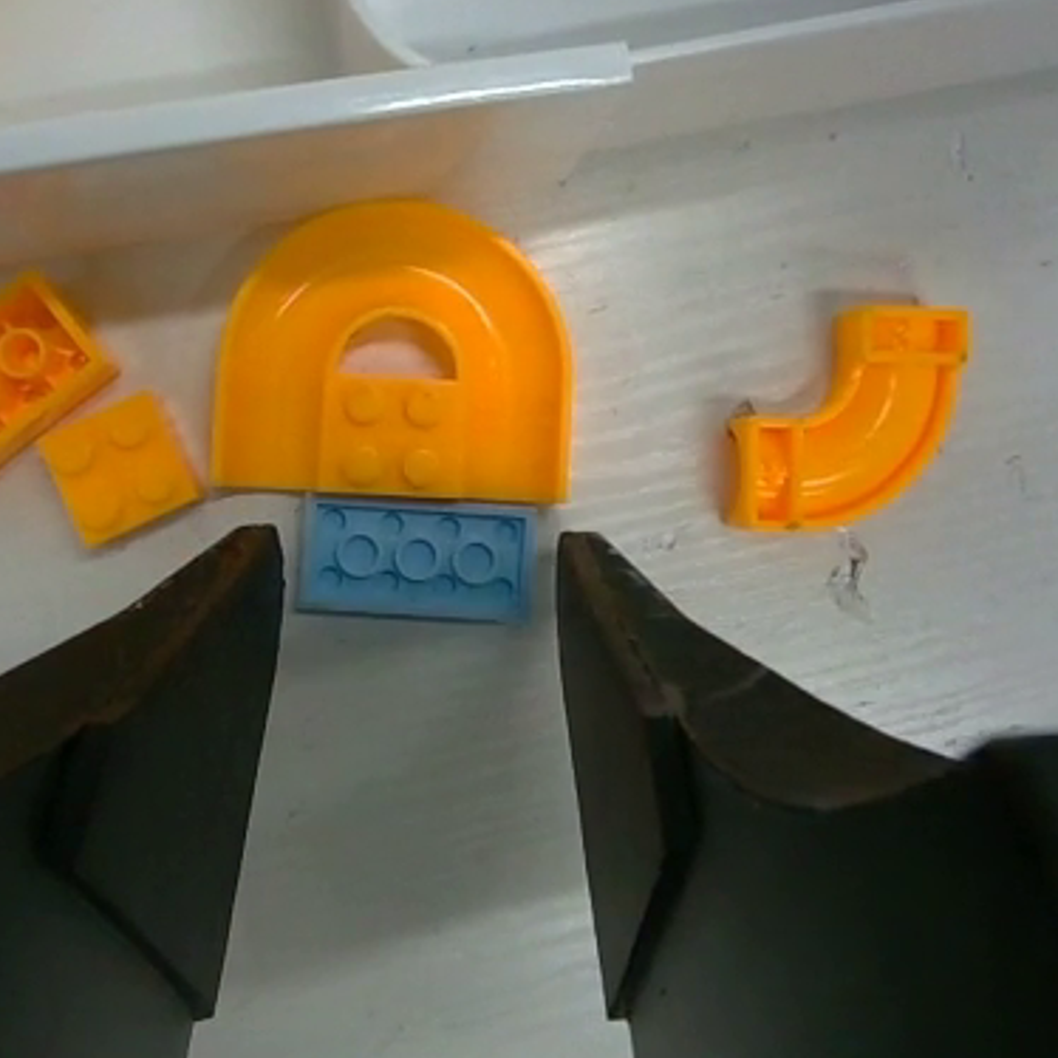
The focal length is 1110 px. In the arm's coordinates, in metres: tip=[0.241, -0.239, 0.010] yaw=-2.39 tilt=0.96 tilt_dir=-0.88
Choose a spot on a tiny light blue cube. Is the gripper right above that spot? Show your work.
Tiny light blue cube: pixel (377, 558)
Going straight down, the gripper lands at: (430, 554)
Gap right in the image ≈ -0.008 m
Gap up in the image ≈ -0.001 m
Image right, in the arm's axes = (cos(yaw), sin(yaw)) = (cos(-2.39), sin(-2.39)) = (-0.731, -0.683)
Image up, in the arm's axes = (-sin(yaw), cos(yaw)) = (0.683, -0.731)
Move = gap right × image right + gap up × image up = -0.008 × (-0.731, -0.683) + (-0.001) × (0.683, -0.731) = (0.005, 0.006) m
New position = tip + move = (0.241, -0.239) + (0.005, 0.006) = (0.246, -0.233) m
Length of the move = √(0.005² + 0.006²) = 0.008 m
Lined up (within 0.02 m)? 0.008 < 0.02, so yes
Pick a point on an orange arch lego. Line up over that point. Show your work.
Orange arch lego: pixel (479, 431)
Going straight down, the gripper lands at: (430, 554)
Gap right in the image ≈ 0.007 m
Gap up in the image ≈ 0.016 m
Image right, in the arm's axes = (cos(yaw), sin(yaw)) = (cos(-2.39), sin(-2.39)) = (-0.731, -0.683)
Image up, in the arm's axes = (-sin(yaw), cos(yaw)) = (0.683, -0.731)
Move = gap right × image right + gap up × image up = 0.007 × (-0.731, -0.683) + 0.016 × (0.683, -0.731) = (0.006, -0.016) m
New position = tip + move = (0.241, -0.239) + (0.006, -0.016) = (0.247, -0.255) m
Length of the move = √(0.006² + (-0.016)²) = 0.017 m
Already lined up (within 0.02 m)? 0.017 < 0.02, so yes
